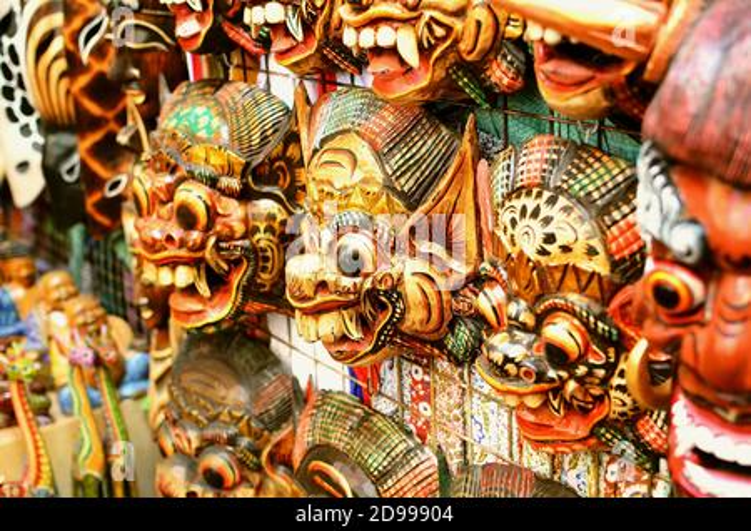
the golden painted mask at (383, 229)_width: 12 cm
the golden painted mask at (383, 229) camera depth: 107 cm
